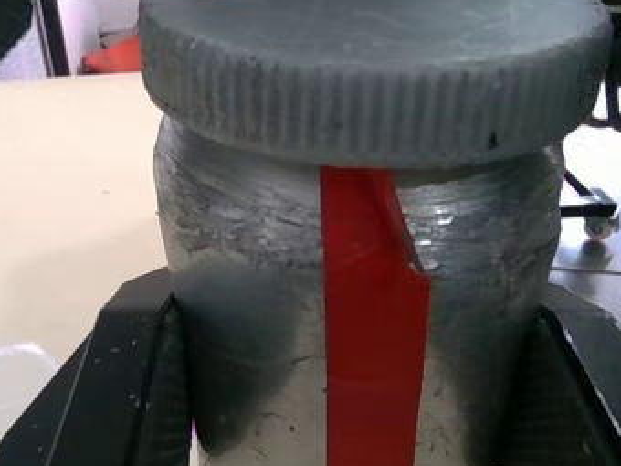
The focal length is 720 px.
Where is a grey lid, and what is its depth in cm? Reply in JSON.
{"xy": [375, 48], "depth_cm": 6.0}
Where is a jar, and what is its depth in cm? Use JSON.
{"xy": [358, 406], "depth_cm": 7.1}
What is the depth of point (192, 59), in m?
0.063
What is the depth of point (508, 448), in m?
0.084
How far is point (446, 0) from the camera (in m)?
0.071
